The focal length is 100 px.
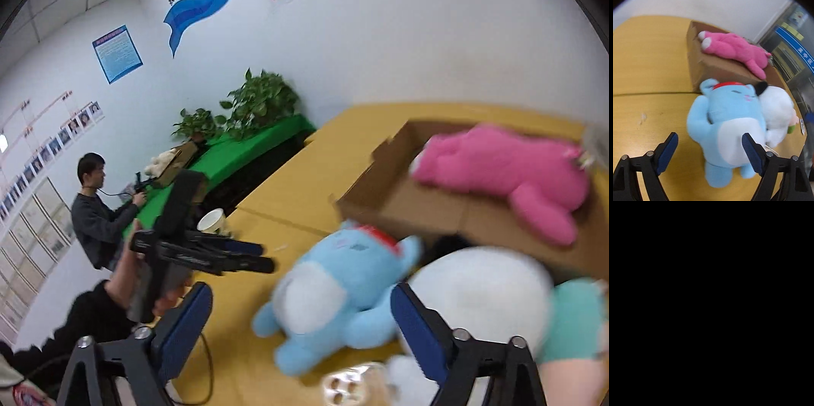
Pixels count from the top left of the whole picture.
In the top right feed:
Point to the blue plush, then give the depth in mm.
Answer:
(725, 115), 168 mm

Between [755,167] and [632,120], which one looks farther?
[632,120]

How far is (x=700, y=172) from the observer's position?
0.160 meters

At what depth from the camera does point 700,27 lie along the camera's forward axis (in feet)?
1.227

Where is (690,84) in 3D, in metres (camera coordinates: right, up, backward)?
(-0.063, 0.045, -0.262)

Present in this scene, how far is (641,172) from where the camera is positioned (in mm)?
108

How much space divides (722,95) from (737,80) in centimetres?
8.3

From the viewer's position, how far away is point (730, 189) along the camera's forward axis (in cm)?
15.7

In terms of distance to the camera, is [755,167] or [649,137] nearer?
[755,167]

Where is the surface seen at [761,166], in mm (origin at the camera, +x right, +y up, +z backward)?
(39, -51, -59)

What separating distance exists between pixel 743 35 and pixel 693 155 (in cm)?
116.2

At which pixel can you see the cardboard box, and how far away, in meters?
[696, 63], 0.232 meters

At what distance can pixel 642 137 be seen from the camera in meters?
0.146

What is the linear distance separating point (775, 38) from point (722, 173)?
1293 mm

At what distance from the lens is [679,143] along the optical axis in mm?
176

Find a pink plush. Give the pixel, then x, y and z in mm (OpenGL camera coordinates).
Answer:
(733,48), at (79, 203, -344)

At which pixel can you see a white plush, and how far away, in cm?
[777, 111], 21.2 cm

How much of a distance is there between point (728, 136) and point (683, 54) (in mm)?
311

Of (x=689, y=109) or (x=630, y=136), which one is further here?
(x=689, y=109)

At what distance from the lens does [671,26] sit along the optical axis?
0.429 m

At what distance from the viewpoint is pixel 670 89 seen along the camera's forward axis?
227mm
